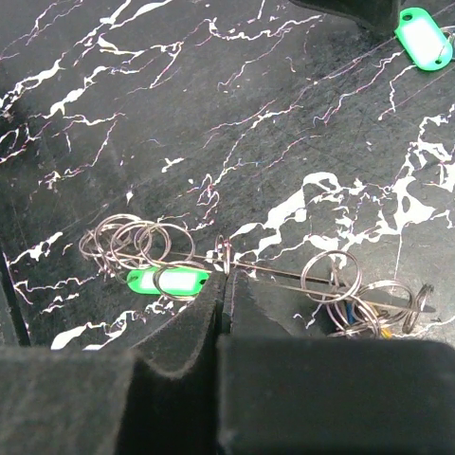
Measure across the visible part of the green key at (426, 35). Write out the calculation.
True size ≈ 2.4 cm
Edge pixels: (406, 50), (438, 27)
Size in the image = √((438 − 406)² + (50 − 27)²) = 39 px
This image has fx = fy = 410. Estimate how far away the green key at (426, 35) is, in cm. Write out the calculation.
Distance from the camera = focal length × true size ÷ size in the image = 410 × 2.4 ÷ 39 = 25.2 cm
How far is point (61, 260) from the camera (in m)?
0.27
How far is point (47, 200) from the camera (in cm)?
28.3
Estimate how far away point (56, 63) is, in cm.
31.3
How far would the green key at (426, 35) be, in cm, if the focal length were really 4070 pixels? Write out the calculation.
Distance from the camera = focal length × true size ÷ size in the image = 4070 × 2.4 ÷ 39 = 250.5 cm
